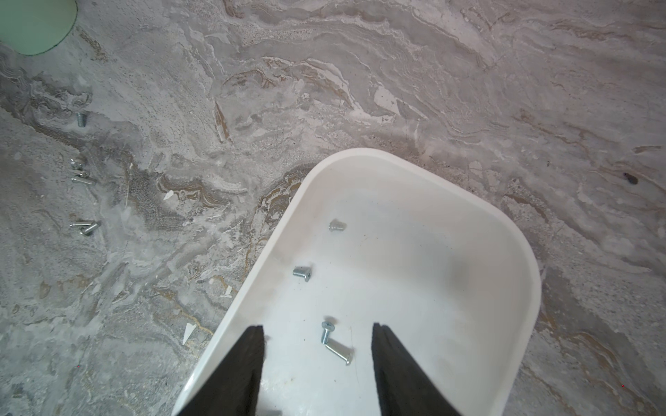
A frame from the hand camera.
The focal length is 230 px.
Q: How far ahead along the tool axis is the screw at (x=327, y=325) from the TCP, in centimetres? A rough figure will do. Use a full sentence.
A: Counting only the direction the gripper points, the screw at (x=327, y=325) is ahead of the jaw tips by 8 centimetres.
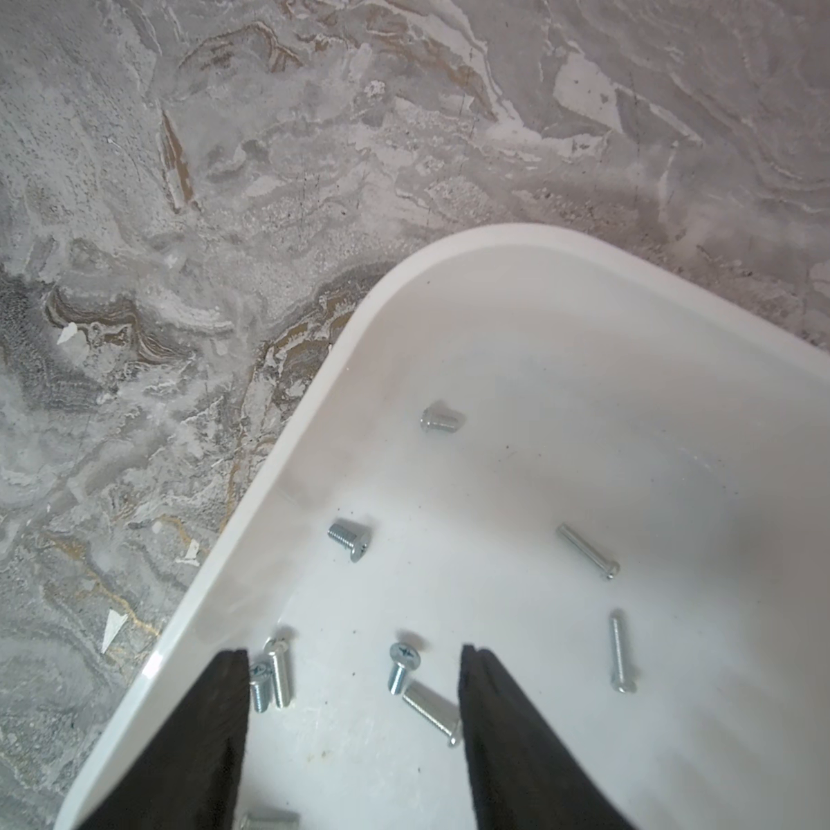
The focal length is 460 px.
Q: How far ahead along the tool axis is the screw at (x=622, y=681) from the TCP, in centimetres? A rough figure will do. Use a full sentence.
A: Counting only the direction the gripper points, the screw at (x=622, y=681) is ahead of the jaw tips by 5 centimetres.
